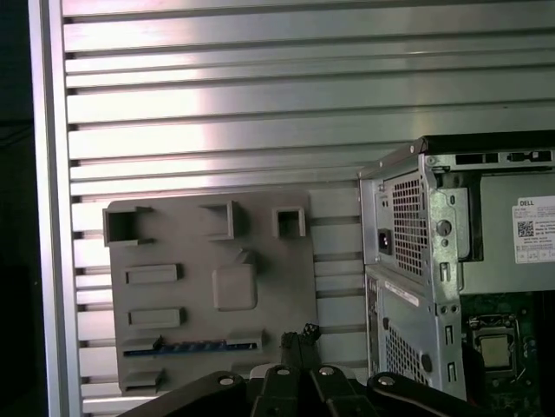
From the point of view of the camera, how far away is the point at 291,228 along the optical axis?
14.24 inches

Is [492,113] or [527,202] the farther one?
[492,113]

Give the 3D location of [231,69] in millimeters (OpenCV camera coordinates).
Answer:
(-50, -159, 380)

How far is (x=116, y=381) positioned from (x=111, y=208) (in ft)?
0.636

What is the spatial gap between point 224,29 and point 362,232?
27.1 centimetres

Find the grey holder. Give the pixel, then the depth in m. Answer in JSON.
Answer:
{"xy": [260, 234], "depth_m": 0.372}

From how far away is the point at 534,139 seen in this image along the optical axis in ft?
0.686

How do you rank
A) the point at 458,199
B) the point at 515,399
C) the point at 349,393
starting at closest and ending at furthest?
the point at 349,393
the point at 458,199
the point at 515,399

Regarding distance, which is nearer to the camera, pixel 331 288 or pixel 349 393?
pixel 349 393

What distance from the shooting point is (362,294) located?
37.8 cm

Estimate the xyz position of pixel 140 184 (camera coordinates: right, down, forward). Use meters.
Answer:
(-0.150, -0.032, 0.378)

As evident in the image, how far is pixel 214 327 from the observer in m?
0.369

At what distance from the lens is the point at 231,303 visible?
23.1cm

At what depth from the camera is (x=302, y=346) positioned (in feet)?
0.495

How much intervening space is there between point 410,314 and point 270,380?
170 mm

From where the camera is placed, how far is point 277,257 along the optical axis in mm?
372

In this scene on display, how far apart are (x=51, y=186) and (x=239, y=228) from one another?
0.708 ft

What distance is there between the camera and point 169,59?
0.380 m
